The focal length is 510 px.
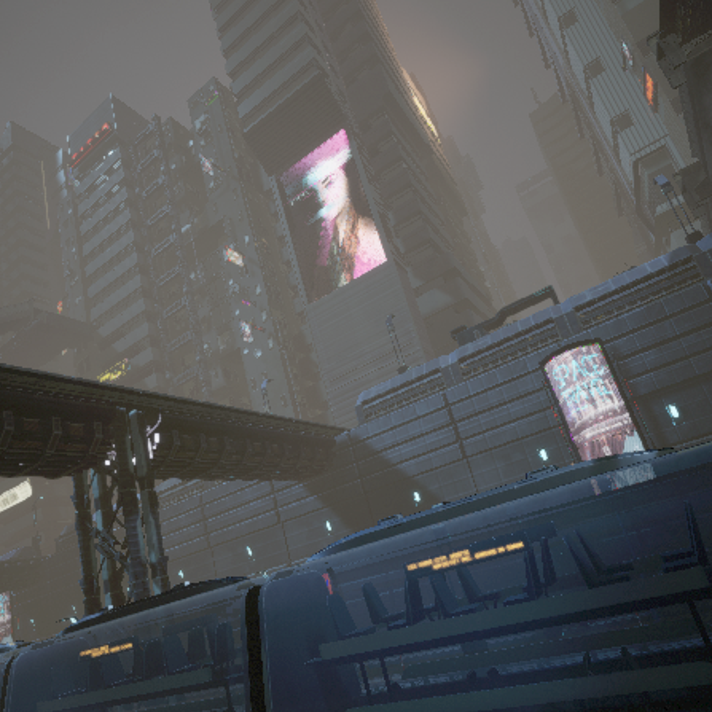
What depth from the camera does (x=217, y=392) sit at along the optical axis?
2077 inches

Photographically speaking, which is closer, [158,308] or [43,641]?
[43,641]

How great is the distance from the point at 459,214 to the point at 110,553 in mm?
64158

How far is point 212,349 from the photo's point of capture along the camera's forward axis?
53.5m

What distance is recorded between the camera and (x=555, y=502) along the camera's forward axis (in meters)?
22.3

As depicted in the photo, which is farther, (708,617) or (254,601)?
(708,617)

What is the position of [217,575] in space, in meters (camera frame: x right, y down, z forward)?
(-8.88, 14.09, 31.16)

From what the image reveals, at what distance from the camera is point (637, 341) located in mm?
22174

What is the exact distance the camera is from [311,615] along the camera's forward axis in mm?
9548

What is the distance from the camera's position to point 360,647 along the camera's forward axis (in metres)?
7.49

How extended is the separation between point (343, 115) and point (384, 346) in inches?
869

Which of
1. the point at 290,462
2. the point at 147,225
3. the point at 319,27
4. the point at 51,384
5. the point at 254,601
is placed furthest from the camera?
the point at 147,225

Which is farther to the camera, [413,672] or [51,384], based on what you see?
[51,384]

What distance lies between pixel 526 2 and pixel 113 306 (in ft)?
195

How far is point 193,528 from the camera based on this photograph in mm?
32738

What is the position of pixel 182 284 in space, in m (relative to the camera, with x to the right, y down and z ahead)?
(-18.29, -7.23, 54.69)

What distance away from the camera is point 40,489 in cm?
6251

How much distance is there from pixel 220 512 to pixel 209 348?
25453 millimetres

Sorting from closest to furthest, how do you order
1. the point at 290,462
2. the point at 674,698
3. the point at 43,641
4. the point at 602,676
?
the point at 602,676 < the point at 674,698 < the point at 290,462 < the point at 43,641

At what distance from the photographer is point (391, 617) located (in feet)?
29.1

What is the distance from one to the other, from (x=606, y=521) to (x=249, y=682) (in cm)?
1798

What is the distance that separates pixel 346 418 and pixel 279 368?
10.1 metres

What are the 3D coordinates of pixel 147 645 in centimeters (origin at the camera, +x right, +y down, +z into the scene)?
(-443, 616, 1018)
